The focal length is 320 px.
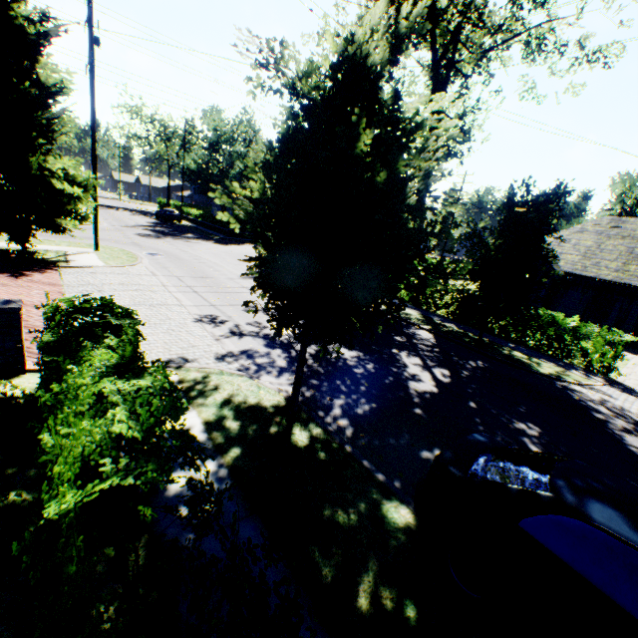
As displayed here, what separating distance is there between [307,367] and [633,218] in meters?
27.2

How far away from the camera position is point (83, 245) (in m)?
17.9

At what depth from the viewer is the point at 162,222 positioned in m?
40.0

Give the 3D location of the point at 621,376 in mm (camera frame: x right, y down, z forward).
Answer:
(12307, 2332, 12977)

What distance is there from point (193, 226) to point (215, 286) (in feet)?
99.8

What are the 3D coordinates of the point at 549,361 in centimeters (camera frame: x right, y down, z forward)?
(927, 170, 1282)

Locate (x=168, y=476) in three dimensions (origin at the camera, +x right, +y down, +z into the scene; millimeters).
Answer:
(-1713, 1793, 3643)

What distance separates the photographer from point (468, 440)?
15.3ft

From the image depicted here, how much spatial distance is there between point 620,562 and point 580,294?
76.1ft

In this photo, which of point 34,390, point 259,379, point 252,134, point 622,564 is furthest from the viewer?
point 252,134

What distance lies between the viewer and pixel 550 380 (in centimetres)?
1100

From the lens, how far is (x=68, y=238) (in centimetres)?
1959

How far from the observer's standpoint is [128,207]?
5353 centimetres

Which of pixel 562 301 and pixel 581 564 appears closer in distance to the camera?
pixel 581 564

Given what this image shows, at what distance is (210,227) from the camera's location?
40906 millimetres

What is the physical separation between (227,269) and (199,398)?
14073 millimetres

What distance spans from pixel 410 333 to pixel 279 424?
29.1ft

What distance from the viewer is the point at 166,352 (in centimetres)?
790

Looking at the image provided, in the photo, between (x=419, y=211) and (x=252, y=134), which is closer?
(x=419, y=211)

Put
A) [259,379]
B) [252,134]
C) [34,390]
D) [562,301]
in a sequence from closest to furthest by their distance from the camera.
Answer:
[34,390] → [259,379] → [562,301] → [252,134]

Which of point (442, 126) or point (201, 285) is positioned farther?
point (201, 285)

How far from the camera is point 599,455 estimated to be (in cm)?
705

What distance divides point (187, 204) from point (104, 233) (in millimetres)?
43337
